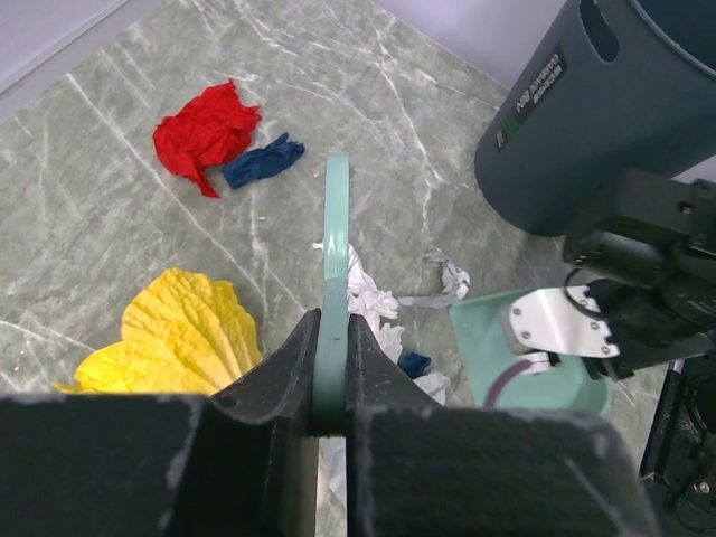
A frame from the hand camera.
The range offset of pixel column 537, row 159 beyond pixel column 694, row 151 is 7 cm.
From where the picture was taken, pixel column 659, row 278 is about 26 cm away.
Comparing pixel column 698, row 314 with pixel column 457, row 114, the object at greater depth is pixel column 457, row 114.
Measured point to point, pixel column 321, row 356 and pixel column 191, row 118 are 41 cm apart.
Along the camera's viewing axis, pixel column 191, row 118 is 44 cm out.
